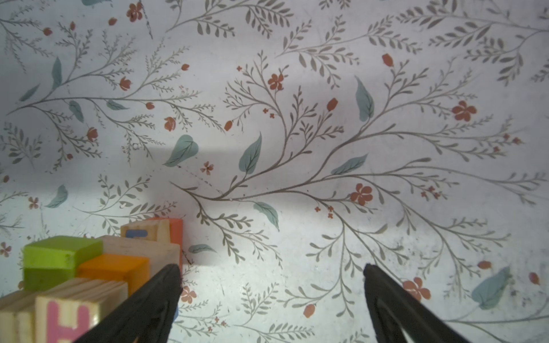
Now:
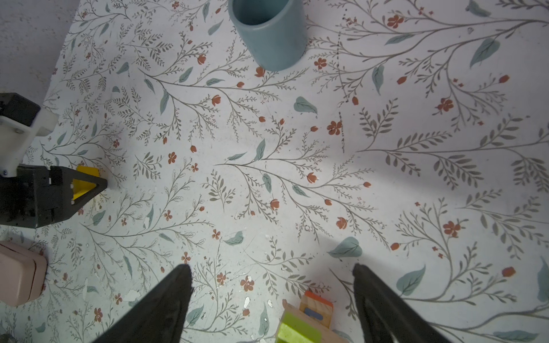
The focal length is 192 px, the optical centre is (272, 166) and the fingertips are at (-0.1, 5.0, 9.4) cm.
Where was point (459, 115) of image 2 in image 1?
out of view
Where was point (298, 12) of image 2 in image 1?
out of view
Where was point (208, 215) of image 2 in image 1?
[17, 183]
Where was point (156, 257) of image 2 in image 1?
out of view
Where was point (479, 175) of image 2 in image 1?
[289, 12]
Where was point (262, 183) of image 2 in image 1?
[71, 114]
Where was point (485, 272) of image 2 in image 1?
[313, 114]
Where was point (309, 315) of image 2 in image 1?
[132, 237]
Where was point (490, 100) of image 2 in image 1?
out of view
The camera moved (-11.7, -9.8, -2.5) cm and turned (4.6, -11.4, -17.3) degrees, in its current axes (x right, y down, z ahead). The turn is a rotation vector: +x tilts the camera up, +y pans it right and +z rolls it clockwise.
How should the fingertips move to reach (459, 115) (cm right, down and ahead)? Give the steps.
In image 1: out of view, so can't triangulate
Depth ≈ 19.0 cm
Right of the camera ≈ 18.6 cm
Down from the camera ≈ -4.8 cm
Offset = (right, down, depth) - fingertips = (18.6, -4.8, 19.0) - (-0.1, 5.0, 9.4) = (18.7, -9.8, 9.6) cm
Between the fingers? no
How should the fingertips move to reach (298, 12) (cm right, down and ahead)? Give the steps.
In image 1: out of view, so can't triangulate
Depth ≈ 19.3 cm
Right of the camera ≈ 2.5 cm
Down from the camera ≈ -14.6 cm
Offset = (right, down, depth) - fingertips = (2.5, -14.6, 19.3) - (-0.1, 5.0, 9.4) = (2.6, -19.6, 9.9) cm
Between the fingers? no
